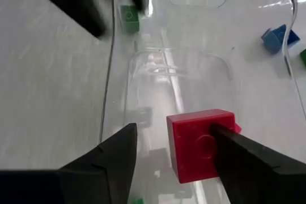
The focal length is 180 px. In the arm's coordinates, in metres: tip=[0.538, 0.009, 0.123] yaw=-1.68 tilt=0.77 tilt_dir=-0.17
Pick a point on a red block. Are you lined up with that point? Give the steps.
Red block: pixel (201, 144)
Spot straight below the gripper: (172, 133)
Gap right in the image: about 0.012 m
Gap up in the image: about -0.009 m
Image right, in the arm's axes = (cos(yaw), sin(yaw)) = (cos(-1.68), sin(-1.68)) = (-0.109, -0.994)
Image up, in the arm's axes = (-sin(yaw), cos(yaw)) = (0.994, -0.109)
Move = gap right * image right + gap up * image up = 0.012 * (-0.109, -0.994) + (-0.009) * (0.994, -0.109) = (-0.010, -0.011) m
New position = tip + move = (0.538, 0.009) + (-0.010, -0.011) = (0.528, -0.002) m
Length of the move = sqrt((-0.010)^2 + (-0.011)^2) = 0.015 m
Lined up (within 0.02 m)? 0.015 < 0.02, so yes
